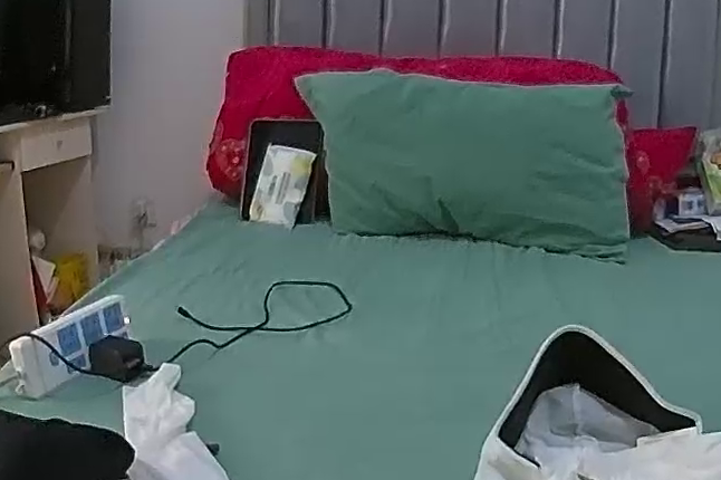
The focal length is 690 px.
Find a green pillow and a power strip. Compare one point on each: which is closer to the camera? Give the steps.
Green pillow: at (422, 155), depth ~ 138.2 cm
Power strip: at (80, 327), depth ~ 77.5 cm
Compare the depths: 77.5 < 138.2
Closer: power strip
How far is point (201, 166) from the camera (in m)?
2.044
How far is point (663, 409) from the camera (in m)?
0.678
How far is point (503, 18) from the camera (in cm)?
188.1
